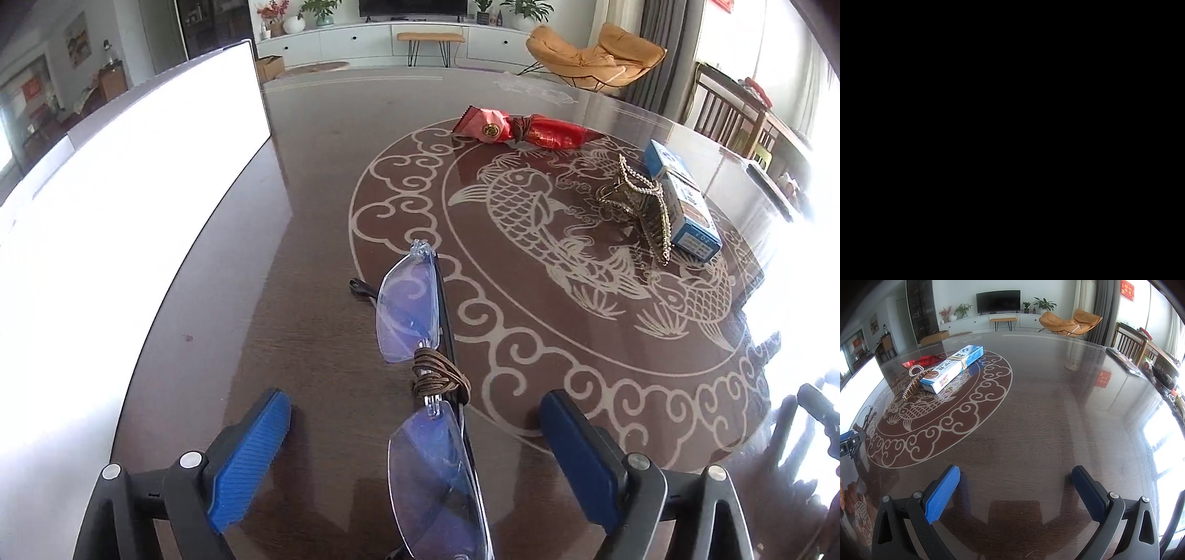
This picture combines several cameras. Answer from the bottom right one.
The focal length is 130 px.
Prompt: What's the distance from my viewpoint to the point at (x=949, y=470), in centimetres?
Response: Estimated at 9cm.

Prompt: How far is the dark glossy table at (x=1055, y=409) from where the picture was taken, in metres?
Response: Somewhere near 0.16m.

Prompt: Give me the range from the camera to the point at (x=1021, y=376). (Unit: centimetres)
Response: Depth: 20cm.

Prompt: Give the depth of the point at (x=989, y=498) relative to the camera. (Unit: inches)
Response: That's 4in.

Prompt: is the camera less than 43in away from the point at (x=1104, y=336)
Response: No.

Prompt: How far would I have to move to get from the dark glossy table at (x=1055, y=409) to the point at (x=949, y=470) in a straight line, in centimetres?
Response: 14cm or so.

